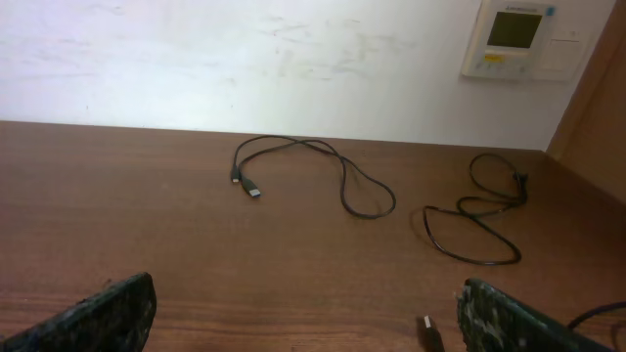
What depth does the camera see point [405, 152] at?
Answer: About 61.2 centimeters.
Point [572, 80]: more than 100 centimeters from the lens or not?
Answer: No.
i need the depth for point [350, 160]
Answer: About 55.8 centimeters.
